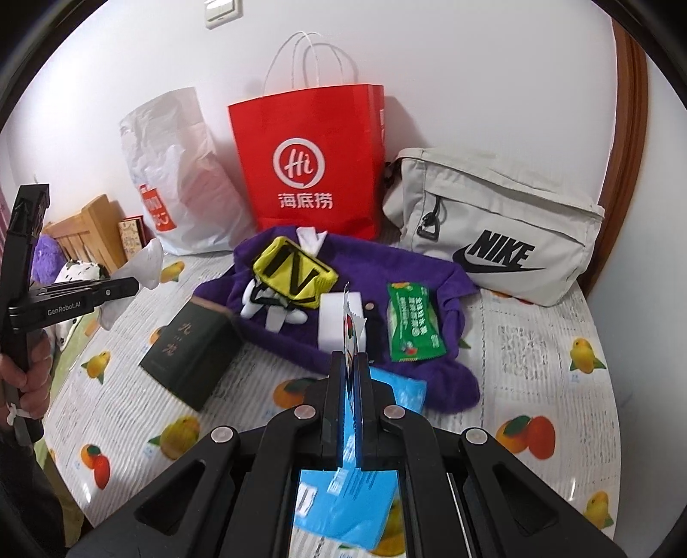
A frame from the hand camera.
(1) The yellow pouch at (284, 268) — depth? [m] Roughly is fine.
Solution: Somewhere near 0.35 meters.
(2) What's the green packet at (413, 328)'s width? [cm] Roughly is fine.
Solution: Just about 6 centimeters.
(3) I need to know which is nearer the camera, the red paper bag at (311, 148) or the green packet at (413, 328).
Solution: The green packet, I think.
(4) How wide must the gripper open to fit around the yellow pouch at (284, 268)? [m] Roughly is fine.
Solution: Best guess: 0.10 meters.
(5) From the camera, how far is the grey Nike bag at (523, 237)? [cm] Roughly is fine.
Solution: Looks like 30 centimeters.
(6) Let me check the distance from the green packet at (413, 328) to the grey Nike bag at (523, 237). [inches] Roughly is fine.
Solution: I get 8 inches.
